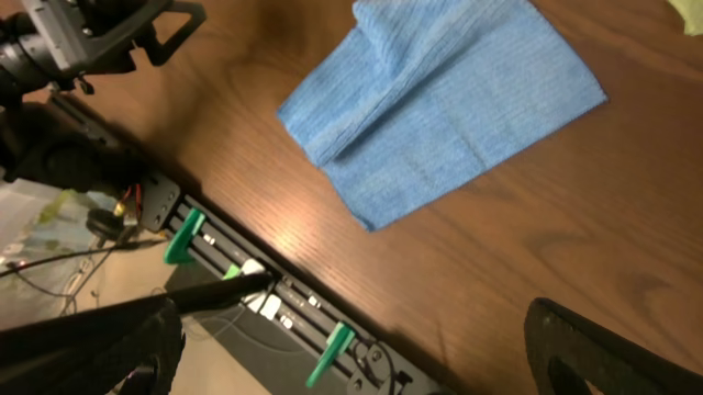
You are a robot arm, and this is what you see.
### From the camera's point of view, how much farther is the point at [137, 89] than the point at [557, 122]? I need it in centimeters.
Approximately 15.5 cm.

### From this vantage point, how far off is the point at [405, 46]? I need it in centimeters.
Approximately 42.6 cm.

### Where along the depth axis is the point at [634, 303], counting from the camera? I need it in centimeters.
Approximately 34.1 cm.

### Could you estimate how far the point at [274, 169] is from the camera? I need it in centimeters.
Approximately 45.7 cm.

